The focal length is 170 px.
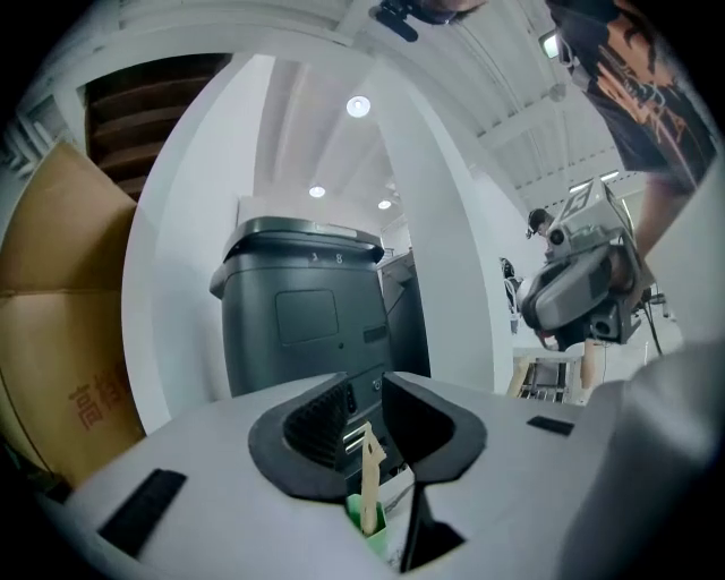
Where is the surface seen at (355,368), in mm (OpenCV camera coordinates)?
(-20, 240, 468)

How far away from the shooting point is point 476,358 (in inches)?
16.99

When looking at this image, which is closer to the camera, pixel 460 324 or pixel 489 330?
pixel 489 330

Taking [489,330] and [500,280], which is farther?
[500,280]

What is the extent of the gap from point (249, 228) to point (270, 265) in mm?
103

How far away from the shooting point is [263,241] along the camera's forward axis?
0.39m

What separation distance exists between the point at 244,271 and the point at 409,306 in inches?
28.95

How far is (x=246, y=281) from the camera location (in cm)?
36.5

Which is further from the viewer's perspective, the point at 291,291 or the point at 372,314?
the point at 372,314

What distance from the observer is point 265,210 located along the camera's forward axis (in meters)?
1.41

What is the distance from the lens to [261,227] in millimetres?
349

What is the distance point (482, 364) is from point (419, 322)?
1.343 feet

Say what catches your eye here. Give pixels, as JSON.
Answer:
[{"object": "toothbrush", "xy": [368, 477]}]

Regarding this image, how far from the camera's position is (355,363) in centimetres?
47.3

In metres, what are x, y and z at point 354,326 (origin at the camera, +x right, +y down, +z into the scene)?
(-0.024, 0.121, 0.502)

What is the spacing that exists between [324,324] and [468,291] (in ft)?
1.38

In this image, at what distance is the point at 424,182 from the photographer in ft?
1.82

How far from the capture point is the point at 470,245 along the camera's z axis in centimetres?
43.8
